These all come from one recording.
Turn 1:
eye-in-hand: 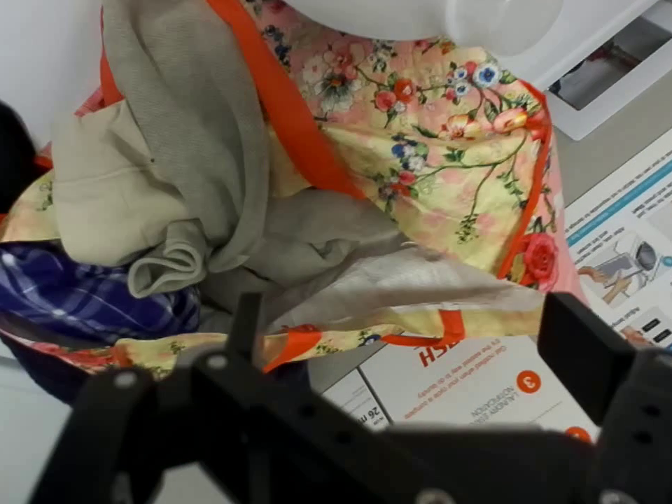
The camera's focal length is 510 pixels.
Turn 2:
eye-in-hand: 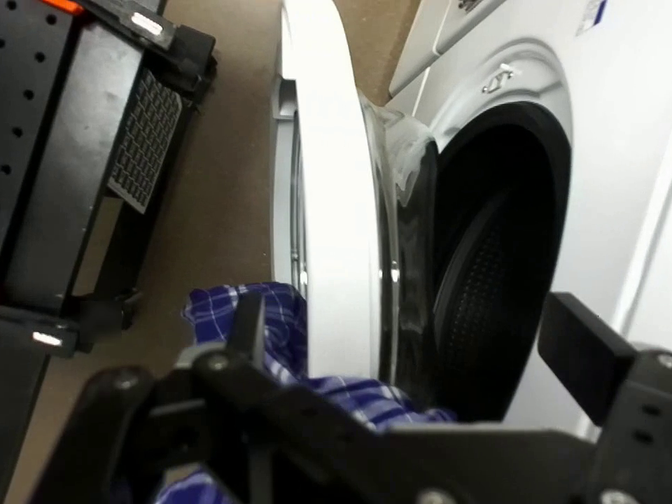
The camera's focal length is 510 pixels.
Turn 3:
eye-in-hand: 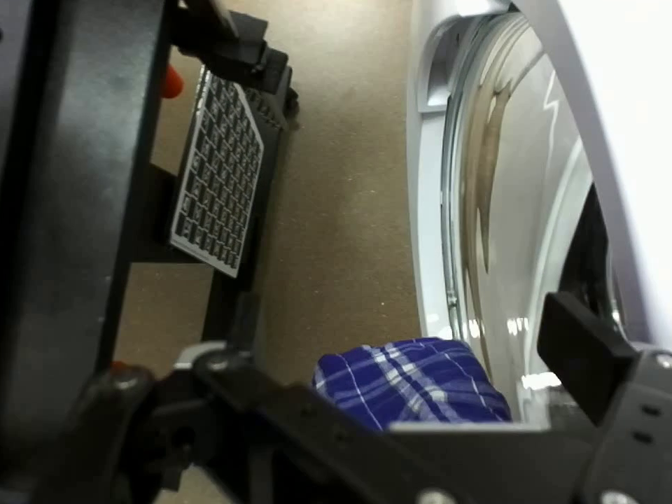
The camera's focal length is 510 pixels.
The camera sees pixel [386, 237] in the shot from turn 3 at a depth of 93.8 cm.
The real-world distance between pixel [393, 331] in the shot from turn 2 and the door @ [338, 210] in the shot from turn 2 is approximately 9.8 cm.
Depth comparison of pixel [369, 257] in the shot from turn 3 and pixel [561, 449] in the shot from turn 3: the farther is pixel [369, 257] in the shot from turn 3.
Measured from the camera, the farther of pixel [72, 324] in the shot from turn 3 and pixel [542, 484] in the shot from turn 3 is pixel [72, 324] in the shot from turn 3.
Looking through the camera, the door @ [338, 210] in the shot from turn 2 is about 35.0 cm away.
